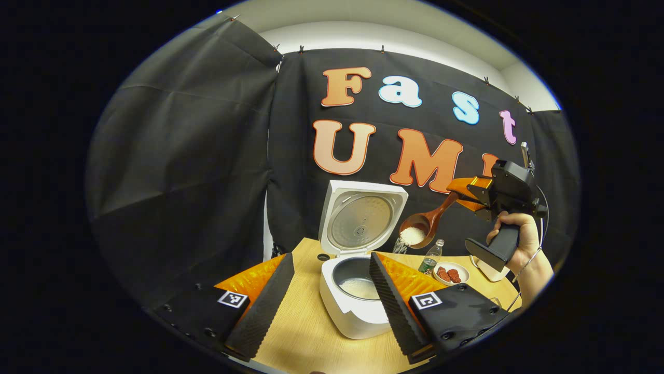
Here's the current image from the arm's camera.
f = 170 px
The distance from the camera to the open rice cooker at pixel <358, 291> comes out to 43.1cm.
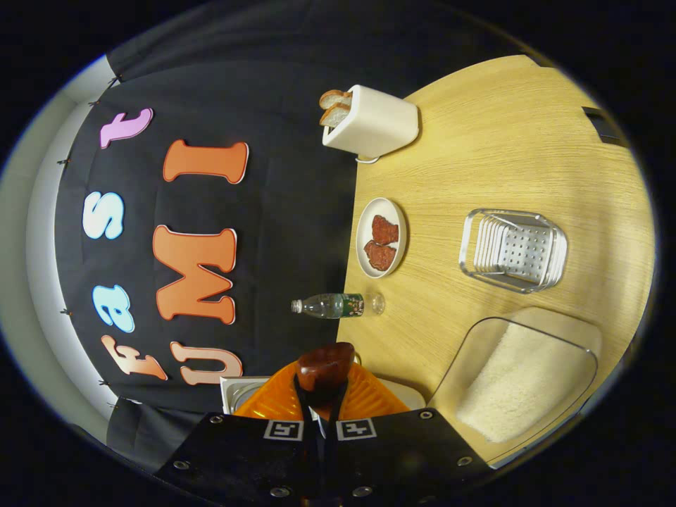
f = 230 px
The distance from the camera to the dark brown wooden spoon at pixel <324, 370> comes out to 9.2cm.
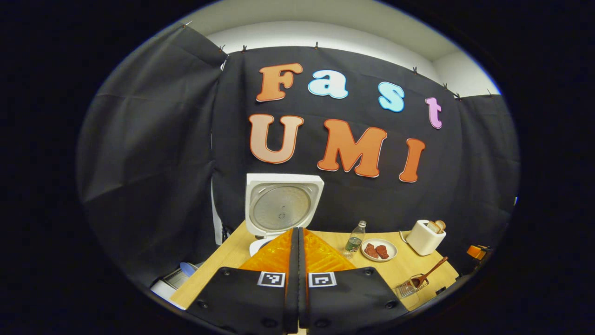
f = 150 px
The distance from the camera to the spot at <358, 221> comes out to 82.6cm.
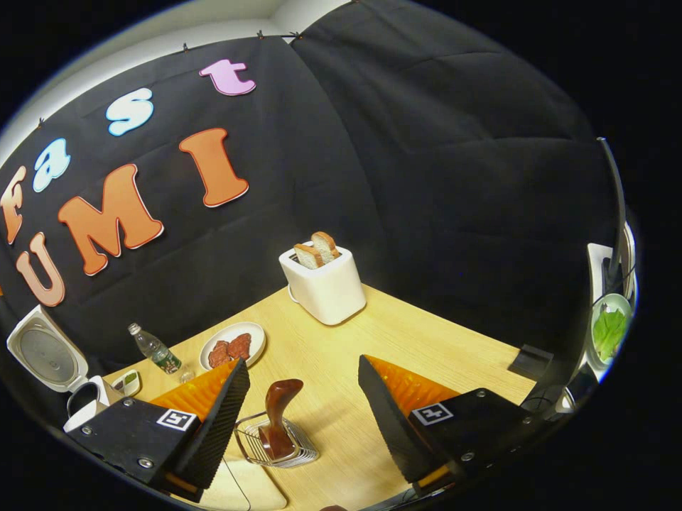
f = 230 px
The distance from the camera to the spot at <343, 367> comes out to 37.8cm.
